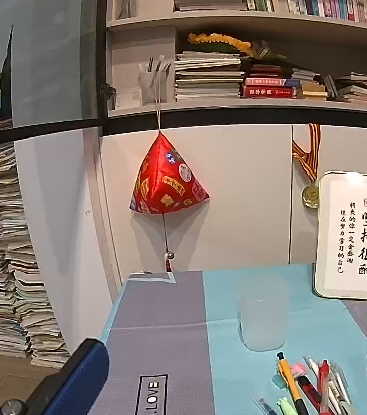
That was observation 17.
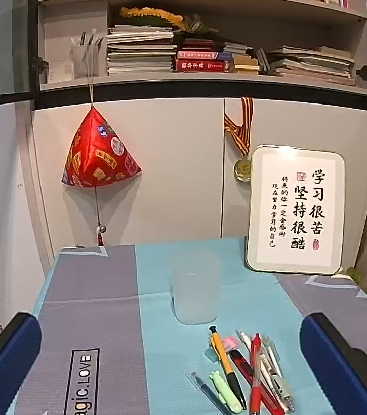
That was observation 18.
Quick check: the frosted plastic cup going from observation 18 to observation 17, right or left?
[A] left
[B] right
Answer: [B]
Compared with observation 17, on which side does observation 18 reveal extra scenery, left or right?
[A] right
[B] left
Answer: [A]
